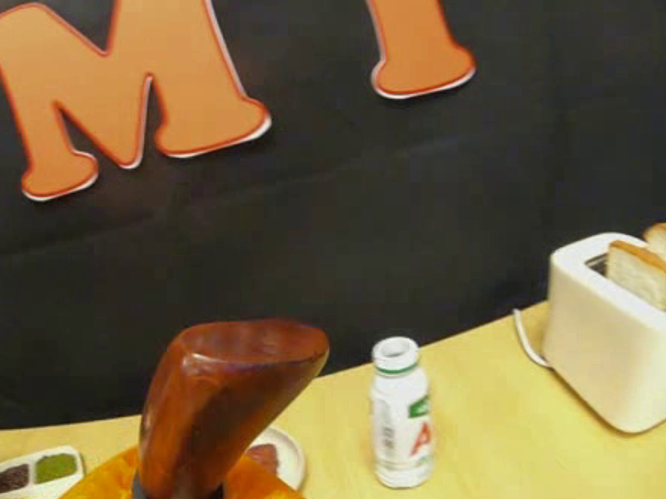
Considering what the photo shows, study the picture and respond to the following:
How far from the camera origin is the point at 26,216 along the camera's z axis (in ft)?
1.871

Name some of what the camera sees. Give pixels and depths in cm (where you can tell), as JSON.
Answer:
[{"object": "white toaster", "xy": [631, 328]}, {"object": "wooden spoon", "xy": [214, 410], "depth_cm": 8.2}, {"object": "wooden table", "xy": [562, 493]}, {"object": "small white bottle", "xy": [401, 413], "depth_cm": 39.7}]

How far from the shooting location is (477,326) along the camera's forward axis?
78.4 centimetres

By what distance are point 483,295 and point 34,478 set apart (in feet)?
2.401

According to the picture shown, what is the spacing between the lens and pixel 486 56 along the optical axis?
63.9 centimetres

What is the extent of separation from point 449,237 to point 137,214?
0.450 meters

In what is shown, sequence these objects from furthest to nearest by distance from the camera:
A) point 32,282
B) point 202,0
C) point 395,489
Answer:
point 32,282, point 202,0, point 395,489

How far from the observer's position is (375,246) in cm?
69.4

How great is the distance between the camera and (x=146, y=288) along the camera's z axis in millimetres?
651

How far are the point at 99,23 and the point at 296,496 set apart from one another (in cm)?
62.8

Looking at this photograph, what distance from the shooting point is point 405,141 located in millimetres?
653

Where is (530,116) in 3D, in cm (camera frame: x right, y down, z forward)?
(31.7, -21.7, 68.3)

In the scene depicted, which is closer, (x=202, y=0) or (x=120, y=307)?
(x=202, y=0)

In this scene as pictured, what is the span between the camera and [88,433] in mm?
623

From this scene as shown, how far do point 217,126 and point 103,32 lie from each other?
0.207 meters

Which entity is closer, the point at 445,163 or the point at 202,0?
the point at 202,0

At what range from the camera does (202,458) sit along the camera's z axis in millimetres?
91

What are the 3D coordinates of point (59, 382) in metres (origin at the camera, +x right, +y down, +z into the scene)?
(-0.423, 0.255, 0.669)
